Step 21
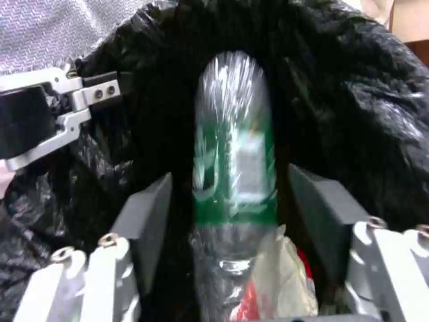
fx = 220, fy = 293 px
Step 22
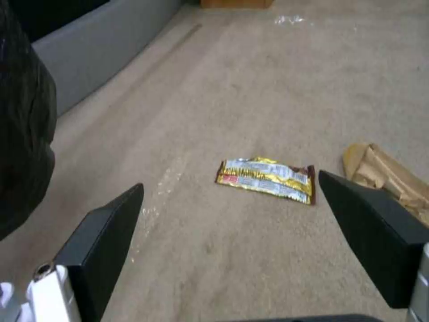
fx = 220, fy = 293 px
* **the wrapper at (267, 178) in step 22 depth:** 463 mm
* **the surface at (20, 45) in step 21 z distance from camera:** 391 mm
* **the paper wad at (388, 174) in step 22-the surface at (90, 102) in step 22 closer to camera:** The paper wad at (388, 174) in step 22
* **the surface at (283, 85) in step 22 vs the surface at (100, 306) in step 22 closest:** The surface at (100, 306) in step 22
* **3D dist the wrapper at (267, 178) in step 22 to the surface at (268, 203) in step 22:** 44 mm
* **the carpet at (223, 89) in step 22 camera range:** 713 mm
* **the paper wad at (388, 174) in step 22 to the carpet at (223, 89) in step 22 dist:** 471 mm
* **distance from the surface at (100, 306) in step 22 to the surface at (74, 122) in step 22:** 758 mm
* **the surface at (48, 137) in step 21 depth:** 150 mm
